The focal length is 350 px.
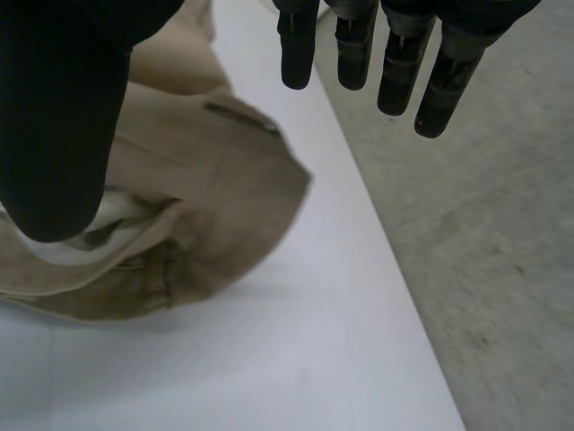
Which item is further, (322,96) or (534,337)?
(322,96)

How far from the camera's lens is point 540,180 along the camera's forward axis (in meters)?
0.517

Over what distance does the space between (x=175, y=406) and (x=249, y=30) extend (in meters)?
0.677

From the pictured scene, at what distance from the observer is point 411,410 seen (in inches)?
16.52

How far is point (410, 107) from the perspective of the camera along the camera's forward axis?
0.673 metres

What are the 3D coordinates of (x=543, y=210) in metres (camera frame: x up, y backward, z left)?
(0.003, -0.507, -0.377)

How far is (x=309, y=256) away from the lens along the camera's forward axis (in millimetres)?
417

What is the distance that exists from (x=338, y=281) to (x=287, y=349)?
0.481ft

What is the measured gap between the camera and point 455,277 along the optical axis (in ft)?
1.864

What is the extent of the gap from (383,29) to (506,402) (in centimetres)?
71.3

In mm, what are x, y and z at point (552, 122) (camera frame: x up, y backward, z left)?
(134, -520, -399)

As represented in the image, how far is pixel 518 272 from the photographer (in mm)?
514

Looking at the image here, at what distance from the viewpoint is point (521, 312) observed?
50.2 cm

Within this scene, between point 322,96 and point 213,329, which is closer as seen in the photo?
point 213,329

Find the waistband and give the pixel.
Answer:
(224, 189)

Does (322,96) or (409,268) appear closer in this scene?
(409,268)

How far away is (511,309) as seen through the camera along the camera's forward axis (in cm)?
51.0

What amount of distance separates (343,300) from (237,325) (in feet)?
0.584
